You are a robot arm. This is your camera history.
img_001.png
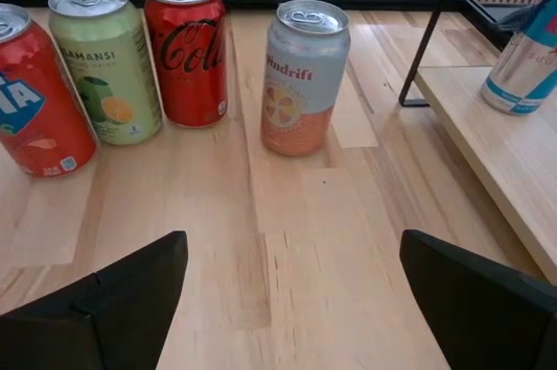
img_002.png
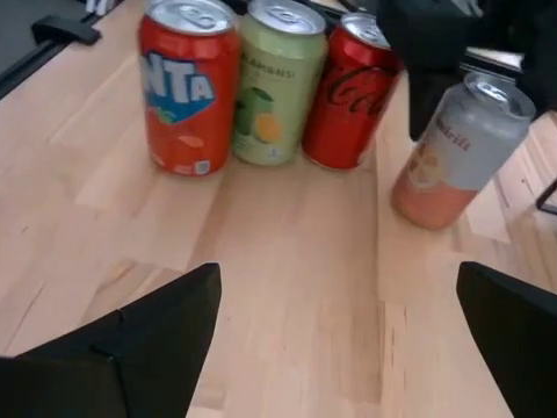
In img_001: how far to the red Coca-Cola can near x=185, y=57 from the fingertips approximately 222 mm
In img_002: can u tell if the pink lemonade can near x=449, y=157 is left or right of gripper right
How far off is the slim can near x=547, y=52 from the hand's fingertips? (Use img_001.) approximately 298 mm
